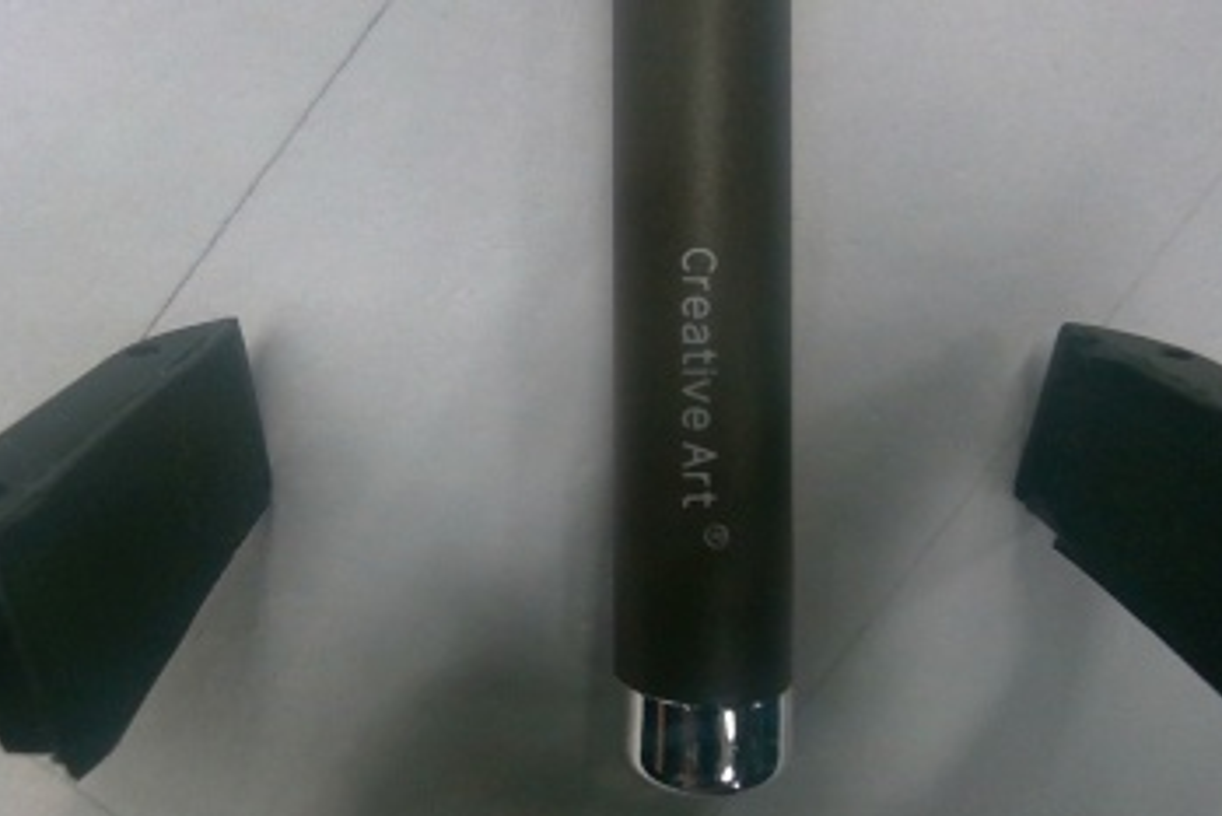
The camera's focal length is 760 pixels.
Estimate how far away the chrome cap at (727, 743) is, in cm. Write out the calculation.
True span ~ 1.6 cm
Edges: (627, 741), (784, 745)
Span in the image = sqrt((784 - 627)**2 + (745 - 741)**2) = 157 px
Distance = focal length * true span / span in the image = 760 * 1.6 / 157 = 7.7 cm
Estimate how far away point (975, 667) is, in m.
0.097
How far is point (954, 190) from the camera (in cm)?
9.3
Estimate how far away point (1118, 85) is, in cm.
9.2
